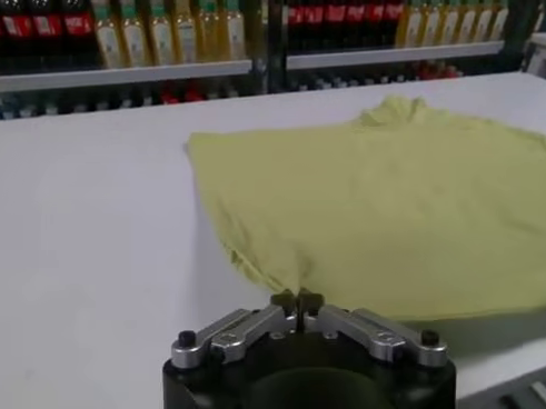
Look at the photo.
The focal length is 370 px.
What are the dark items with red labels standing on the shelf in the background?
They are bottles of a dark drink that looks like cola.
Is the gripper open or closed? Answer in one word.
Closed
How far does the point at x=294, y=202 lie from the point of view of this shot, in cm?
41.5 centimeters
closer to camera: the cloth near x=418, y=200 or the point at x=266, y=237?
the point at x=266, y=237
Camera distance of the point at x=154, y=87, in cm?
125.8 centimeters
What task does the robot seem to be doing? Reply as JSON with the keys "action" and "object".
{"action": "grasping and moving or spreading out", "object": "yellow-green cloth"}
